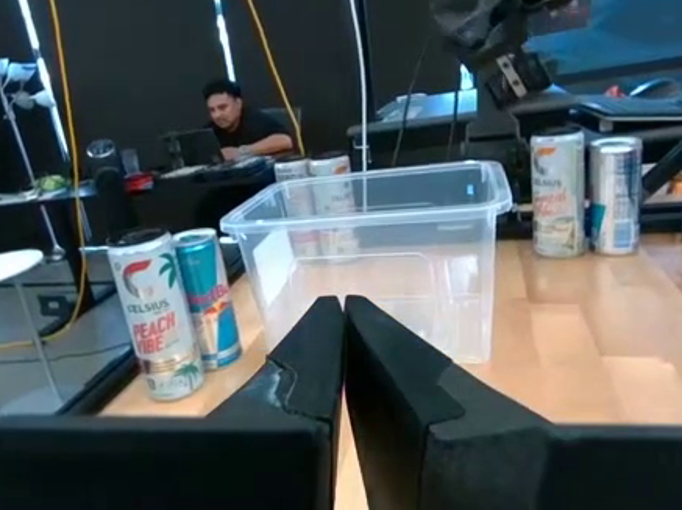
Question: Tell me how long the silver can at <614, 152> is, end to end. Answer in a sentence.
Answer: The estimate for the length of the silver can at <614, 152> is 13.9 centimeters.

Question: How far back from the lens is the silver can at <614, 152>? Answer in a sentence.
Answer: The silver can at <614, 152> has a depth from the camera of 57.4 centimeters.

